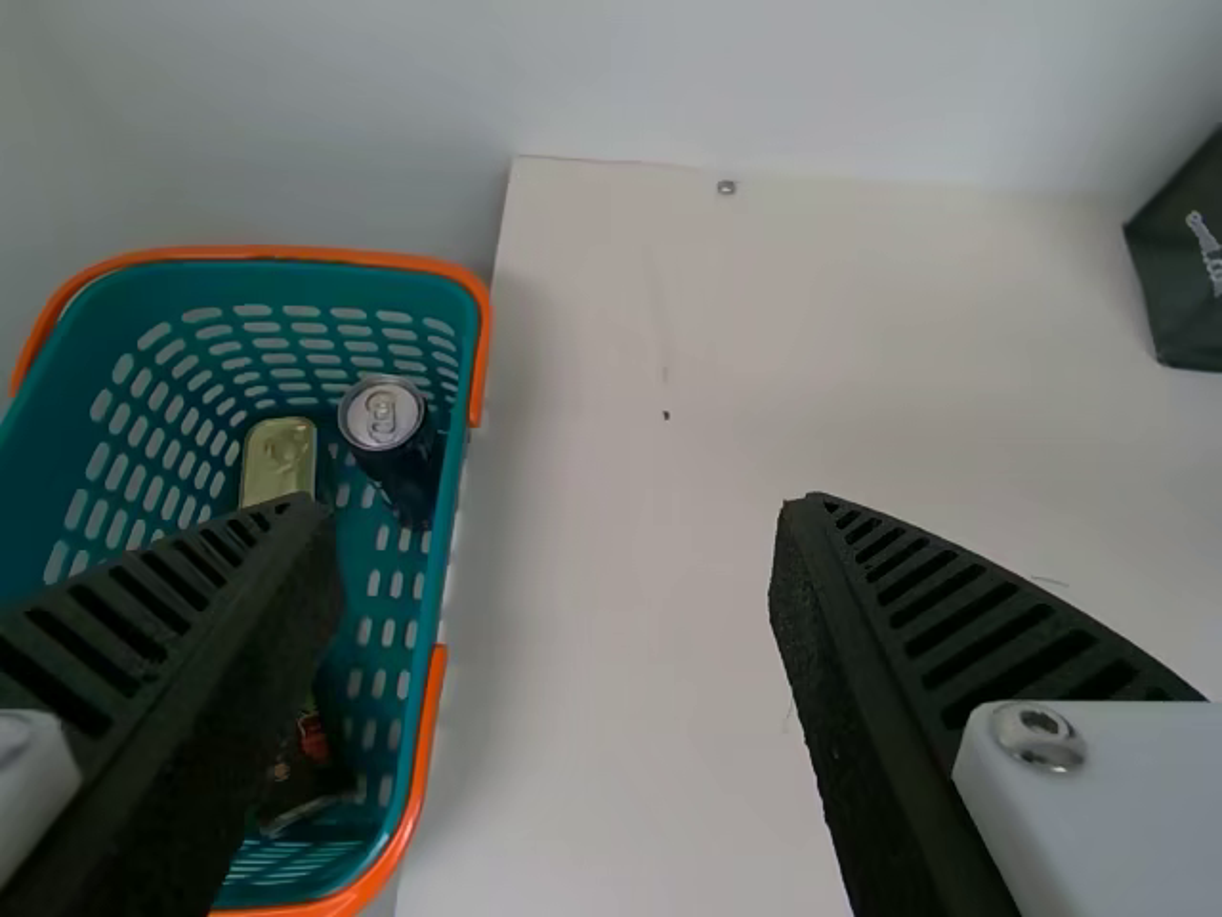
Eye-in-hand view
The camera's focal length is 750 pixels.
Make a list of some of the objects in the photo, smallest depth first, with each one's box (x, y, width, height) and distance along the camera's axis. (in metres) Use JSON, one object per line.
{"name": "dark snack package", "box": [256, 695, 99, 142], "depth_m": 0.460}
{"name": "dark soda can", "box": [338, 374, 105, 155], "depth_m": 0.471}
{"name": "teal plastic basket", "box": [0, 250, 489, 665], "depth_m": 0.496}
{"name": "dark snack package", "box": [1125, 128, 97, 243], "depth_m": 0.513}
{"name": "gold tin can", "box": [241, 416, 78, 92], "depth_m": 0.573}

